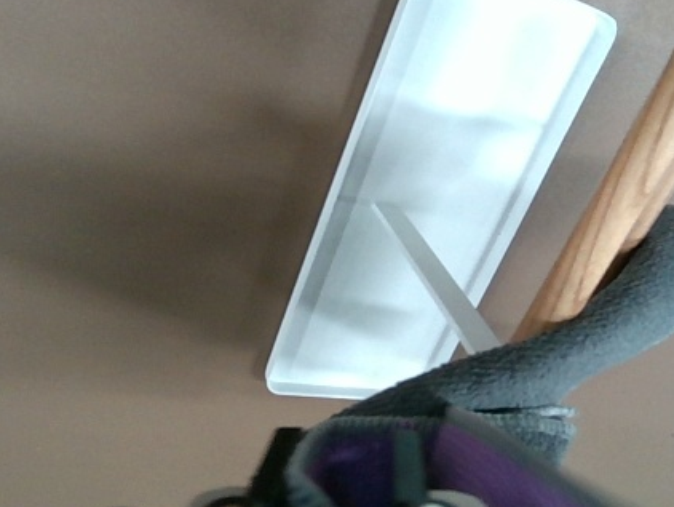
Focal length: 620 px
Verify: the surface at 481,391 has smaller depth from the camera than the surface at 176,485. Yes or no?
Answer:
yes
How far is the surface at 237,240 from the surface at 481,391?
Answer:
0.160 m
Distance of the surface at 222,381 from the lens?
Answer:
0.345 m
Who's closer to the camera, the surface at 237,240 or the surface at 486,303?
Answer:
the surface at 237,240
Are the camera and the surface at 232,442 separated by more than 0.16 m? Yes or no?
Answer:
yes
